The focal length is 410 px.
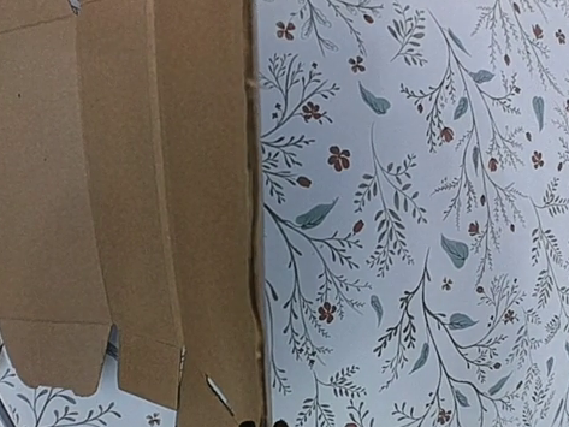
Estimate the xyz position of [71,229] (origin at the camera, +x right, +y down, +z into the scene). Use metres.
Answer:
(-0.118, 0.008, 0.207)

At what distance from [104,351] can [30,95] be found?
0.16 meters

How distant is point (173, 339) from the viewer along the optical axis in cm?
21.5

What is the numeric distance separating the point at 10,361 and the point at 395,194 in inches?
11.48

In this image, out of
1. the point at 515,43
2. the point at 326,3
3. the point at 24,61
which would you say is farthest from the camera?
the point at 515,43

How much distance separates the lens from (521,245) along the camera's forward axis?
1.062ft

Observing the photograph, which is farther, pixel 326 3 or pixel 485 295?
pixel 485 295

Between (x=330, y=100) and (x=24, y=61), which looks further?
(x=330, y=100)

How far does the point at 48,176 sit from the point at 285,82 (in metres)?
0.16

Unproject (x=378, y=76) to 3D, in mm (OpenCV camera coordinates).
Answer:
(67, -97, 276)

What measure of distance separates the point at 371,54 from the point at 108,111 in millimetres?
182

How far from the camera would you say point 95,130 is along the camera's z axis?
0.20 meters

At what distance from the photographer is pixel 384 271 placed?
0.940 ft

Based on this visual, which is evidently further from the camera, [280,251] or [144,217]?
[280,251]

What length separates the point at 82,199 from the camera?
0.673 feet

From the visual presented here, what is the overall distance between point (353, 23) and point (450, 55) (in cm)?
8.6

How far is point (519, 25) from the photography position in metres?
0.31

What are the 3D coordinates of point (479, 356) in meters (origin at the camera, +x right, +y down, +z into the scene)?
(0.173, 0.124, 0.320)

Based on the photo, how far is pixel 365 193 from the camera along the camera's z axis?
0.913 feet

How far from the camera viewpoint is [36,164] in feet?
0.65

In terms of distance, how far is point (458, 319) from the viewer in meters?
0.31

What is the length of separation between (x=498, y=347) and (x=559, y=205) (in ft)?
0.48

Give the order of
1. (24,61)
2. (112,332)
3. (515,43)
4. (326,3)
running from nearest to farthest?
(24,61) → (112,332) → (326,3) → (515,43)
